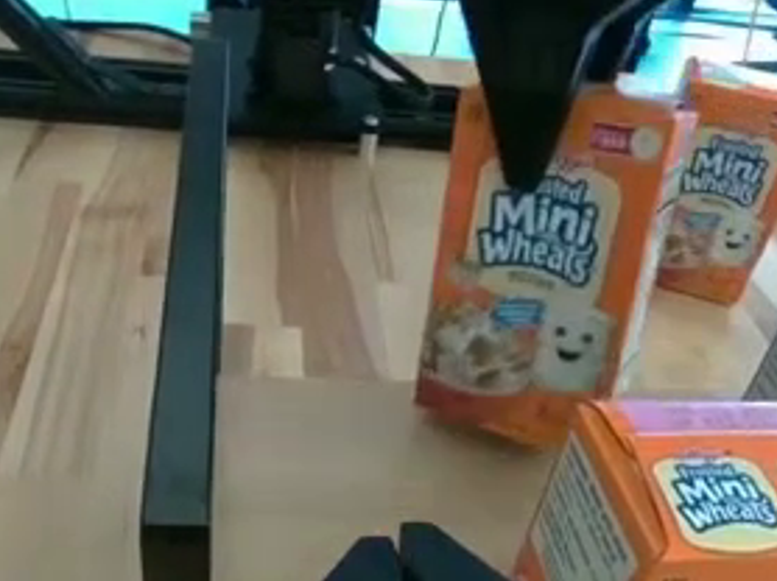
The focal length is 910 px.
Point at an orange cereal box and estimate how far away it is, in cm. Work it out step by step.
Location: (761, 110)
Opposite edges: (715, 299), (759, 74)
Size in pixels = √((759 − 715)² + (299 − 74)²) = 229 px
Actual size ≈ 12.7 cm
Depth = focal length × actual size / size in pixels = 910 × 12.7 / 229 = 50.5 cm
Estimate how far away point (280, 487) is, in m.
0.333
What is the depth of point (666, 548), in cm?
16.5
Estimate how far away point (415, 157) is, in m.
0.646
